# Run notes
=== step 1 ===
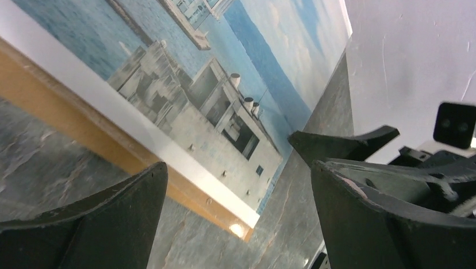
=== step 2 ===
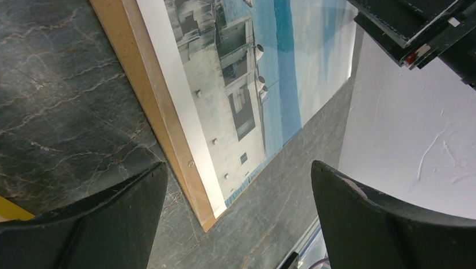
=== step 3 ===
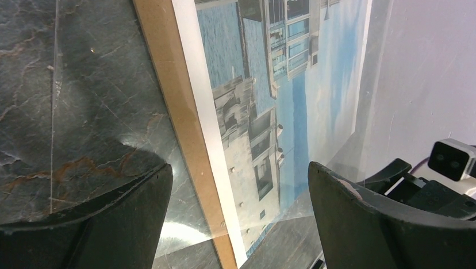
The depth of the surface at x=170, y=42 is 13.2 cm.
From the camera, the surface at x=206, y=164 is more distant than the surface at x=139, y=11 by 6.3 cm.
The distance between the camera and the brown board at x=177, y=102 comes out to 14.6 cm.
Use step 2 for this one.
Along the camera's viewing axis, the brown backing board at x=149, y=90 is 13.4 cm out.
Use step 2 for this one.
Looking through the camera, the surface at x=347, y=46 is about 33.1 cm away.
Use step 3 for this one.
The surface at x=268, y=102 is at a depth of 20.9 cm.
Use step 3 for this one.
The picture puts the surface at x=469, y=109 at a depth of 40.7 cm.
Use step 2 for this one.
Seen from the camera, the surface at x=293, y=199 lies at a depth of 36.7 cm.
